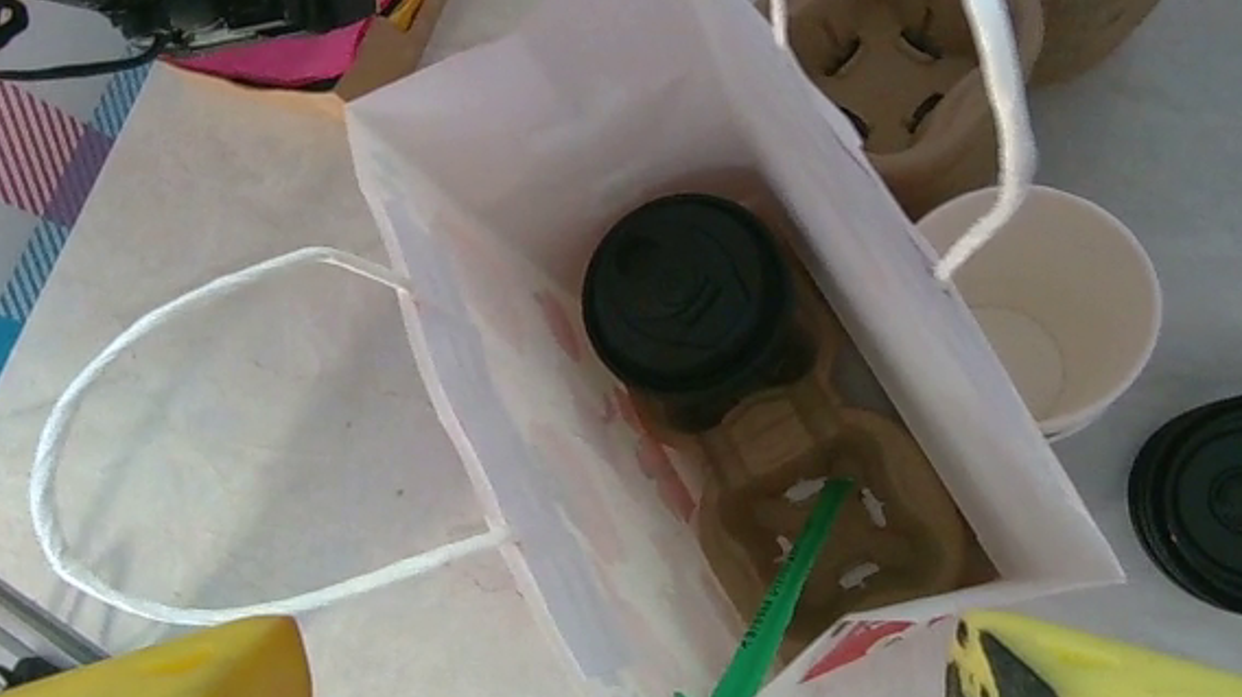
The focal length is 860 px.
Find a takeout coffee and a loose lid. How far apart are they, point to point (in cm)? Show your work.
Takeout coffee: at (698, 315), depth ≈ 34.1 cm
Loose lid: at (1234, 503), depth ≈ 35.4 cm
Offset across the image ≈ 23.8 cm
Depth offset = 35.4 − 34.1 = 1.3 cm
Total distance = √(offset across the image² + depth offset²) = √(23.8² + 1.3²) = 23.8 cm
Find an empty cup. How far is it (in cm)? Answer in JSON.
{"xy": [1048, 311], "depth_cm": 36.2}
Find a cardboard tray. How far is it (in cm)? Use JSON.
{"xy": [829, 464], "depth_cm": 41.7}
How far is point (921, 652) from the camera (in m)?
0.407
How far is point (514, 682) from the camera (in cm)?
46.7
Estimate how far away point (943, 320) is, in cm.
20.9
